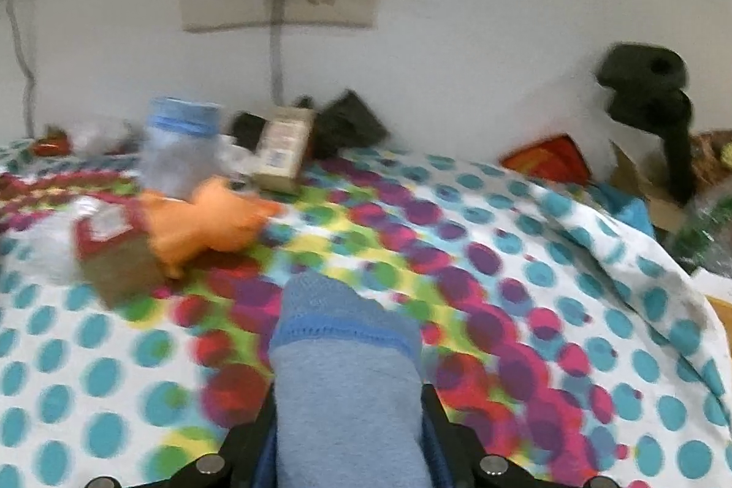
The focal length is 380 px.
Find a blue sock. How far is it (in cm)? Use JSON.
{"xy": [352, 472], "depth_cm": 7.8}
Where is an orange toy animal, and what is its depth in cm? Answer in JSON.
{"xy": [219, 218], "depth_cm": 19.7}
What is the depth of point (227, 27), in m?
0.26
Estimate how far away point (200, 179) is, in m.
0.21
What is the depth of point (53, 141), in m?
0.33
